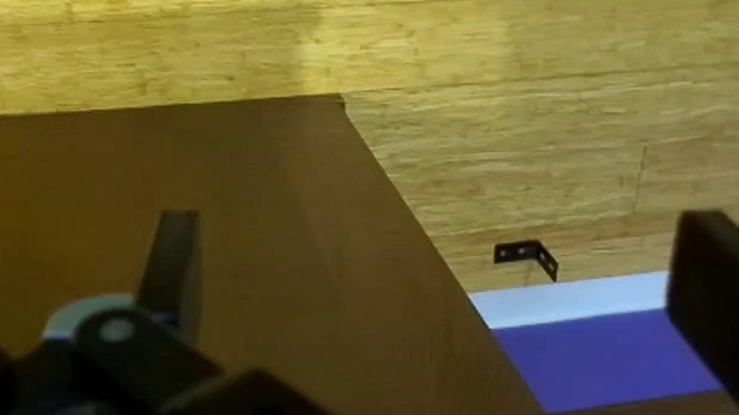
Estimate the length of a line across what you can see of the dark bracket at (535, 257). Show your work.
Real span: about 12.2 cm
Opposite edges: (495, 246), (558, 264)
Span in pixels = sqrt((558 - 495)^2 + (264 - 246)^2) = 66 px
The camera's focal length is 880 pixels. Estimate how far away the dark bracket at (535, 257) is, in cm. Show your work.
Depth = focal length * real span / span in pixels = 880 * 12.2 / 66 = 162.7 cm
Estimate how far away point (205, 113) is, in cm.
131.8
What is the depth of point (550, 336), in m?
1.674
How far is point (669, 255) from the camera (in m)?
1.689
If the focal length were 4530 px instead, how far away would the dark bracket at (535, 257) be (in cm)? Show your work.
Depth = focal length * real span / span in pixels = 4530 * 12.2 / 66 = 837.4 cm
